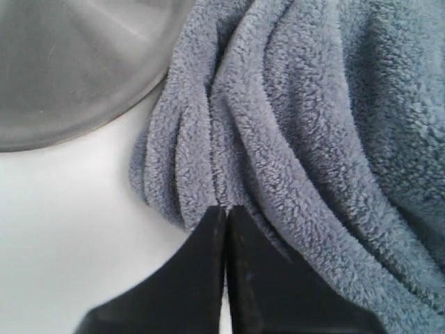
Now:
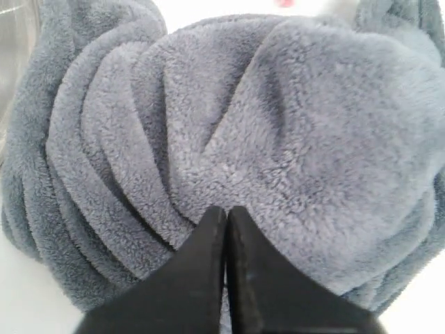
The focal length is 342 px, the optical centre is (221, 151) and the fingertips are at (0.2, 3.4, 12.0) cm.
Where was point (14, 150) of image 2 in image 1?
[182, 78]
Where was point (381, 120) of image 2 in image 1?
out of view
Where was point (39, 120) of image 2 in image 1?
[208, 53]
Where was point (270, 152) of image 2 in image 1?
out of view
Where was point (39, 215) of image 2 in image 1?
[194, 157]
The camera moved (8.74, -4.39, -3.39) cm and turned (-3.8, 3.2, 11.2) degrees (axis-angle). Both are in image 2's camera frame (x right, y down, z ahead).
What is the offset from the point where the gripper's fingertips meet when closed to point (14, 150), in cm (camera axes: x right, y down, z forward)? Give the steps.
Same point in image 1: (182, 78)
Lens distortion: small
With the camera's turn undone = (182, 78) rotated by (3.8, -3.2, -11.2) degrees = (146, 64)
Parallax in x = 146 - 14 = 132 px
Pixels from centre = 146 - 221 = -75 px
Depth = (focal length * move right - pixels from centre * move ahead) / parallax = (342 * 8.74 - (-75) * (-3.39)) / 132 = (2989.08 - 254.25) / 132 = 2734.83 / 132 = 20.7 cm
Right of the camera = (x - centre x) * depth / focal length = (14 - 221) * 20.7 / 342 = -12.5 cm
Down from the camera = (y - centre y) * depth / focal length = (150 - 151) * 20.7 / 342 = -0.1 cm
Offset = (right, down, depth) - fingertips = (-12.5, -0.1, 20.7) - (0.2, 3.4, 12.0) = (-12.7, -3.5, 8.7) cm
Would the fingertips close on that exact spot? no
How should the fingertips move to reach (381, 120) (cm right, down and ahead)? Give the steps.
Same point in image 1: out of view, so can't triangulate
Estimated depth ≈ 15.0 cm
Right of the camera = (x - centre x) * depth / focal length = (381 - 221) * 15.0 / 342 = 7.0 cm
Down from the camera = (y - centre y) * depth / focal length = (120 - 151) * 15.0 / 342 = -1.4 cm
Offset = (right, down, depth) - fingertips = (7.0, -1.4, 15.0) - (0.2, 3.4, 12.0) = (6.8, -4.8, 3.0) cm
Would the fingertips close on that exact spot? no
